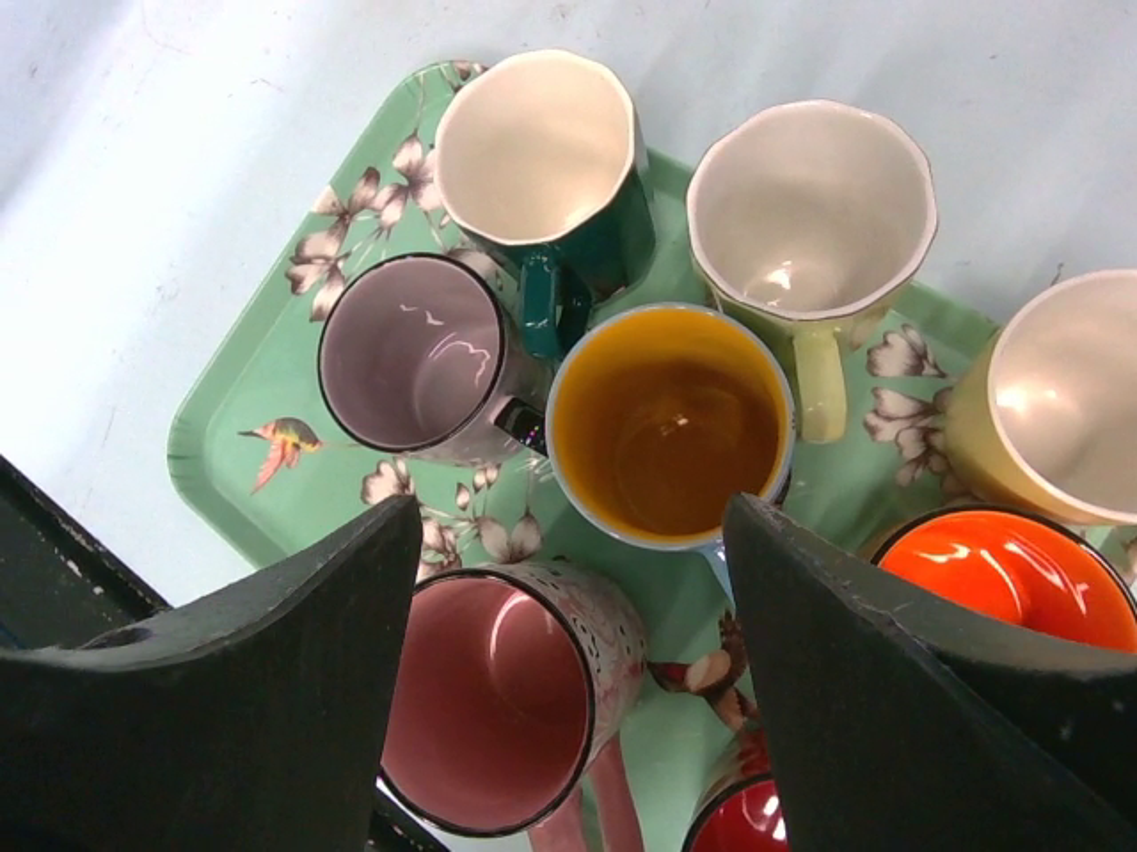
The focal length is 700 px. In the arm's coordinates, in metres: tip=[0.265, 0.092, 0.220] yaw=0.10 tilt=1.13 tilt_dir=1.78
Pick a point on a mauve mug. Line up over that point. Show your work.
Mauve mug: pixel (420, 362)
Going straight down, the gripper lands at: (635, 536)
Gap right in the image ≈ -0.131 m
Gap up in the image ≈ 0.104 m
Image right, in the arm's axes = (cos(yaw), sin(yaw)) = (cos(0.10), sin(0.10)) = (0.995, 0.100)
Image up, in the arm's axes = (-sin(yaw), cos(yaw)) = (-0.100, 0.995)
Move = gap right × image right + gap up × image up = -0.131 × (0.995, 0.100) + 0.104 × (-0.100, 0.995) = (-0.141, 0.090) m
Goal = tip + move = (0.265, 0.092) + (-0.141, 0.090) = (0.124, 0.182) m
Length of the move = √((-0.141)² + 0.090²) = 0.167 m
Lined up to begin with (within 0.02 m)? 0.167 ≥ 0.02, so no
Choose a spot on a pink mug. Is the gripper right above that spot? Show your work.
Pink mug: pixel (519, 682)
Going straight down, the gripper lands at: (635, 536)
Gap right in the image ≈ -0.077 m
Gap up in the image ≈ -0.062 m
Image right, in the arm's axes = (cos(yaw), sin(yaw)) = (cos(0.10), sin(0.10)) = (0.995, 0.100)
Image up, in the arm's axes = (-sin(yaw), cos(yaw)) = (-0.100, 0.995)
Move = gap right × image right + gap up × image up = -0.077 × (0.995, 0.100) + (-0.062) × (-0.100, 0.995) = (-0.070, -0.069) m
Goal = tip + move = (0.265, 0.092) + (-0.070, -0.069) = (0.195, 0.023) m
Length of the move = √((-0.070)² + (-0.069)²) = 0.098 m
Lined up (within 0.02 m)? 0.098 ≥ 0.02, so no
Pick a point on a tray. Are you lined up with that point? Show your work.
Tray: pixel (254, 400)
Going straight down, the gripper lands at: (635, 536)
Gap right in the image ≈ -0.249 m
Gap up in the image ≈ 0.095 m
Image right, in the arm's axes = (cos(yaw), sin(yaw)) = (cos(0.10), sin(0.10)) = (0.995, 0.100)
Image up, in the arm's axes = (-sin(yaw), cos(yaw)) = (-0.100, 0.995)
Move = gap right × image right + gap up × image up = -0.249 × (0.995, 0.100) + 0.095 × (-0.100, 0.995) = (-0.257, 0.070) m
Goal = tip + move = (0.265, 0.092) + (-0.257, 0.070) = (0.008, 0.162) m
Length of the move = √((-0.257)² + 0.070²) = 0.266 m
Lined up (within 0.02 m)? 0.266 ≥ 0.02, so no
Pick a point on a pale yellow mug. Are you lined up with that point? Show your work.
Pale yellow mug: pixel (1040, 433)
Going straight down, the gripper lands at: (635, 536)
Gap right in the image ≈ 0.165 m
Gap up in the image ≈ 0.048 m
Image right, in the arm's axes = (cos(yaw), sin(yaw)) = (cos(0.10), sin(0.10)) = (0.995, 0.100)
Image up, in the arm's axes = (-sin(yaw), cos(yaw)) = (-0.100, 0.995)
Move = gap right × image right + gap up × image up = 0.165 × (0.995, 0.100) + 0.048 × (-0.100, 0.995) = (0.159, 0.064) m
Goal = tip + move = (0.265, 0.092) + (0.159, 0.064) = (0.424, 0.156) m
Length of the move = √(0.159² + 0.064²) = 0.171 m
Lined up (within 0.02 m)? 0.171 ≥ 0.02, so no
